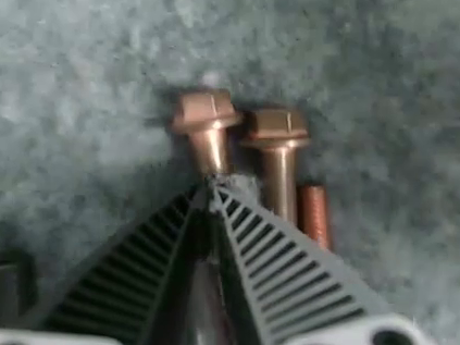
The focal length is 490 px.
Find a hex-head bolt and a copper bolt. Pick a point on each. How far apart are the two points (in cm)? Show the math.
Hex-head bolt: pixel (278, 131), depth ≈ 12.0 cm
Copper bolt: pixel (207, 114), depth ≈ 11.9 cm
Gap across the image ≈ 1.8 cm
Depth gap = 12.0 - 11.9 = 0.1 cm
Total distance = sqrt(gap across the image^2 + depth gap^2) = sqrt(1.8^2 + 0.1^2) = 1.8 cm
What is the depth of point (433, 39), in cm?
13.1
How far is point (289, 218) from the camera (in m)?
0.12
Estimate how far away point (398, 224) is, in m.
0.13
